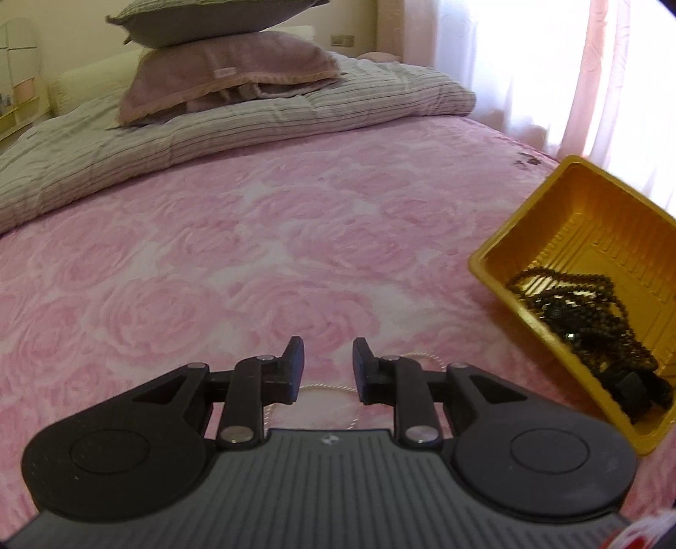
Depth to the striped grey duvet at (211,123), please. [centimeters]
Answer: 50.6 centimeters.
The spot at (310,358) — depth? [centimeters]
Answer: 25.3 centimeters.
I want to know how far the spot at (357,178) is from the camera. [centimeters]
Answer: 49.4 centimeters.
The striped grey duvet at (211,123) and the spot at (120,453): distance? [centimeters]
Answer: 57.8 centimeters.
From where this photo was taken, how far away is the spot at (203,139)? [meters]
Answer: 0.509 meters.
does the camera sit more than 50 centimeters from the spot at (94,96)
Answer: Yes.
